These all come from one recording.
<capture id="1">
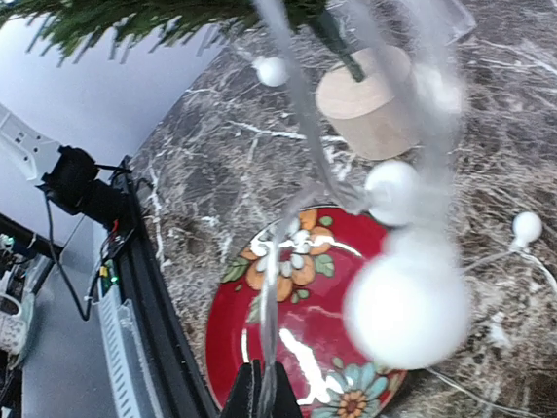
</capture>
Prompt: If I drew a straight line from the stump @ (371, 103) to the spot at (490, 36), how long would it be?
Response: 14.6 centimeters

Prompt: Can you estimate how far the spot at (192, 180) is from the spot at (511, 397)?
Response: 38.6 centimeters

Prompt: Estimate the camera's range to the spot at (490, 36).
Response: 21.9 centimeters

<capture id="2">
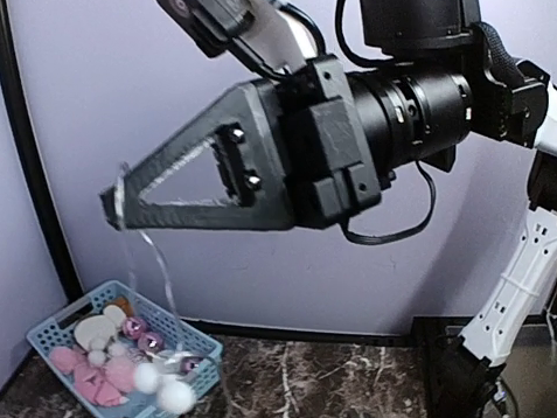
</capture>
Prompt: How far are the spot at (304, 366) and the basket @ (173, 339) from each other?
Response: 22.6 centimeters

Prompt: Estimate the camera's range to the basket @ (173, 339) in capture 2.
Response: 64.0 centimeters

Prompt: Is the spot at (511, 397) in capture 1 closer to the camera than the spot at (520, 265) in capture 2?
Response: Yes

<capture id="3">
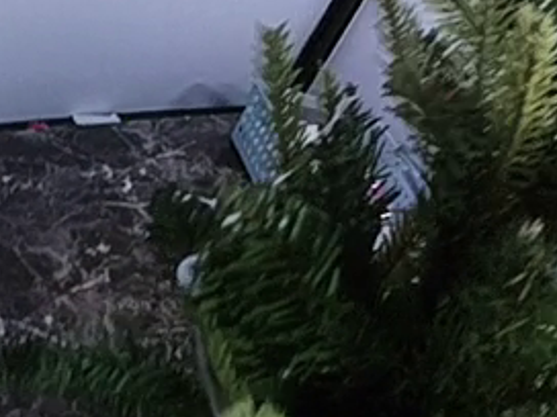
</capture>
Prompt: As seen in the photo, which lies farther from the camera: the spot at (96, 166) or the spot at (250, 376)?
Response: The spot at (96, 166)

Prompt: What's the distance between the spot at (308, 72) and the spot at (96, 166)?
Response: 45.8 centimeters

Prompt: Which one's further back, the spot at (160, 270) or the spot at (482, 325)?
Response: The spot at (160, 270)

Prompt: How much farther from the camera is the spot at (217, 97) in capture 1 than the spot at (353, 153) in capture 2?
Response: 34.3 centimeters

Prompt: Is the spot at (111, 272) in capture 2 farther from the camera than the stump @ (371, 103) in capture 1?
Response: Yes

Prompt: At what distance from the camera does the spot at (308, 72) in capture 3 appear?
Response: 104.9 centimeters

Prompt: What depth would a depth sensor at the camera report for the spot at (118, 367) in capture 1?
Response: 30.8 centimeters

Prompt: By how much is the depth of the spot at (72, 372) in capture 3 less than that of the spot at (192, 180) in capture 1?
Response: 19.1 centimeters

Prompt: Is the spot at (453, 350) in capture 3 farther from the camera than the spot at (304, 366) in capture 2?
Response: No

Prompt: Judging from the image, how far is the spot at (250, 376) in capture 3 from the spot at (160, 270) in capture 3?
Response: 40.5 centimeters

